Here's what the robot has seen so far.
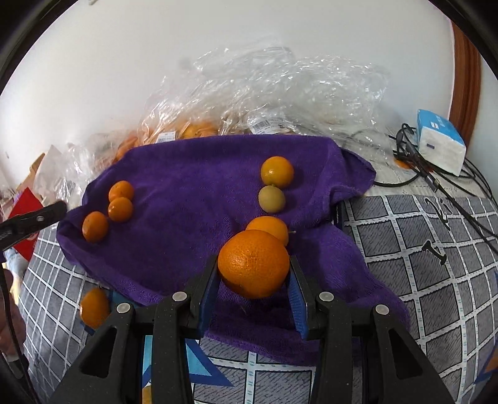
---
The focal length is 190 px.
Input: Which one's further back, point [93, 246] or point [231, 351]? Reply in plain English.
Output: Between point [93, 246] and point [231, 351], the greater distance from the camera belongs to point [93, 246].
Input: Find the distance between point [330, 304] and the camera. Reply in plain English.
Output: Point [330, 304] appears at a camera distance of 6.6 cm.
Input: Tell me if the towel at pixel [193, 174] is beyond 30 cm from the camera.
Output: no
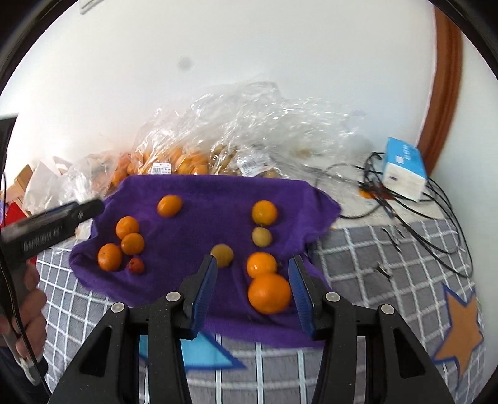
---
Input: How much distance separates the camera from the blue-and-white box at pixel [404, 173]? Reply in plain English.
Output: Relative to the camera, the blue-and-white box at pixel [404, 173] sits at a depth of 25.8 cm.
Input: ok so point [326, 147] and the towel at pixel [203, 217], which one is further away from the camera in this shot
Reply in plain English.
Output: Of point [326, 147] and the towel at pixel [203, 217], the more distant from the viewpoint is point [326, 147].
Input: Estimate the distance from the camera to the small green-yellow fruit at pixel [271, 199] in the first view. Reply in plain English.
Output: The camera is separated from the small green-yellow fruit at pixel [271, 199] in the first view by 16.4 cm.
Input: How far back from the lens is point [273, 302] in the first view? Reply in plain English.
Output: Looking through the camera, point [273, 302] in the first view is about 12.0 cm away.
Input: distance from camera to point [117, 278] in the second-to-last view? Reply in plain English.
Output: From where the picture was taken, point [117, 278] in the second-to-last view is about 11.3 cm away.
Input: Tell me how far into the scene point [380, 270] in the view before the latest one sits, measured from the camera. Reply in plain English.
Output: The camera's distance to point [380, 270] in the view before the latest one comes out to 12.3 cm.
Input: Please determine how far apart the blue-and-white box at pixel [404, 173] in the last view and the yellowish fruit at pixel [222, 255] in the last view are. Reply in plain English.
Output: Taking depth into account, the blue-and-white box at pixel [404, 173] in the last view and the yellowish fruit at pixel [222, 255] in the last view are 33.2 cm apart.
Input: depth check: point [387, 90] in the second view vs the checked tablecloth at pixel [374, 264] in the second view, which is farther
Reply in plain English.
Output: When point [387, 90] in the second view and the checked tablecloth at pixel [374, 264] in the second view are compared by camera distance, the farther is point [387, 90] in the second view.
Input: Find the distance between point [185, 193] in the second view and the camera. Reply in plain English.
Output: The distance from the camera to point [185, 193] in the second view is 30.3 cm.
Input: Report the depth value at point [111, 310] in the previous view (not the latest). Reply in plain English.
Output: The camera sees point [111, 310] in the previous view (not the latest) at a depth of 13.0 cm.
